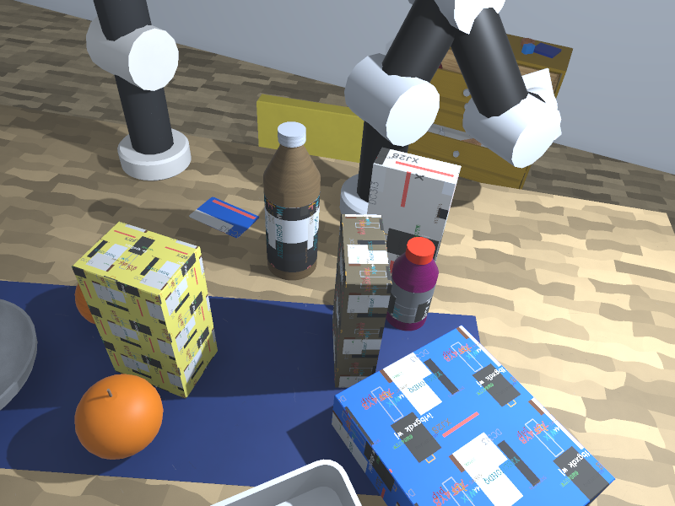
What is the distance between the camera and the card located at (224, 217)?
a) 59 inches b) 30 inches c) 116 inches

b) 30 inches

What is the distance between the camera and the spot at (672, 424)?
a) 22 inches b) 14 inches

a) 22 inches

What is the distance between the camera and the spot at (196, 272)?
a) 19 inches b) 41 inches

a) 19 inches

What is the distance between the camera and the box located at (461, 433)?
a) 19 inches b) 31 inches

a) 19 inches

